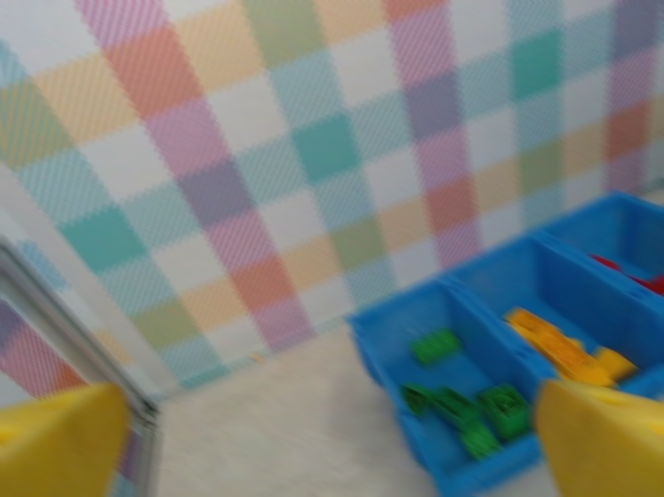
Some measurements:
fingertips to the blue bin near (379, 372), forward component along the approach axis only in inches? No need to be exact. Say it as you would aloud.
Twelve inches

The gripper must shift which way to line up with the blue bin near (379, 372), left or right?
Right

